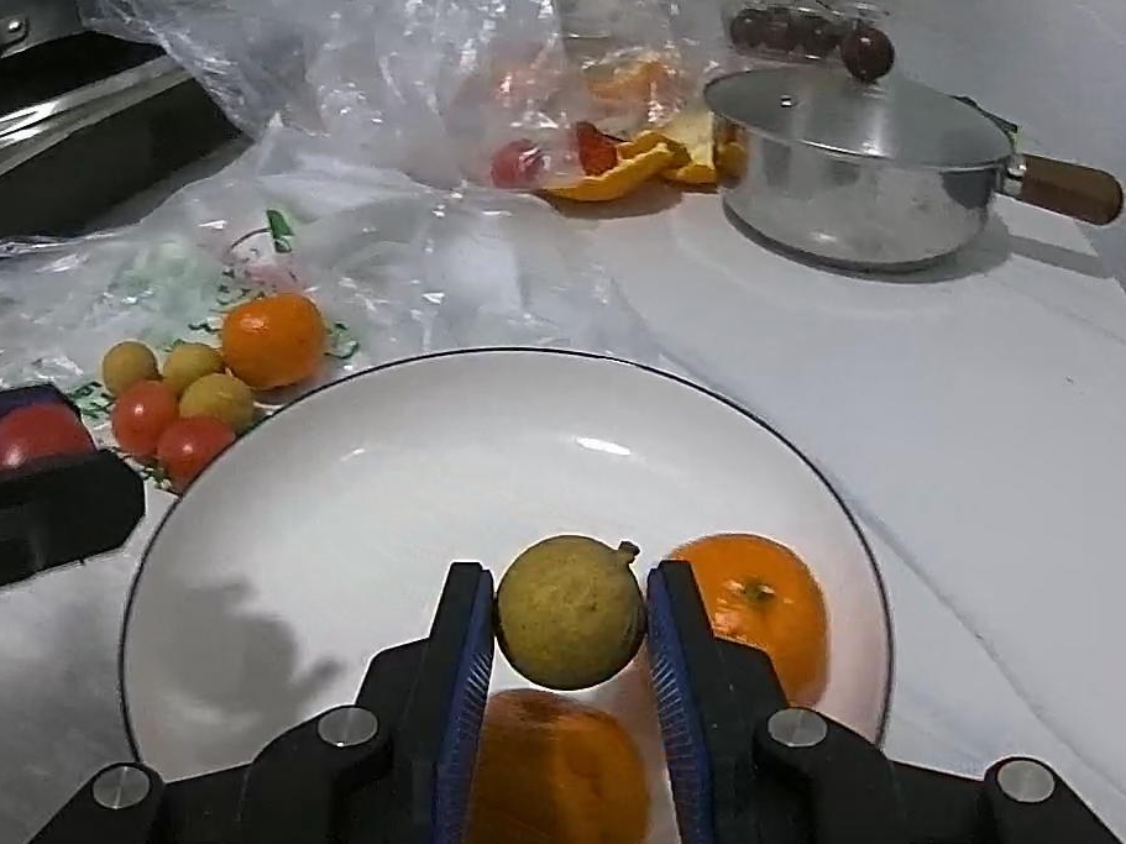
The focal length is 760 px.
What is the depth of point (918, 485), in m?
0.233
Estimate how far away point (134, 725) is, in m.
0.128
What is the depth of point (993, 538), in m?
0.212
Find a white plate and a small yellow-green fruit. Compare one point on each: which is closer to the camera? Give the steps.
White plate: at (283, 497), depth ≈ 20.2 cm
Small yellow-green fruit: at (571, 611), depth ≈ 10.9 cm
Compare the depths: 10.9 < 20.2
Answer: small yellow-green fruit
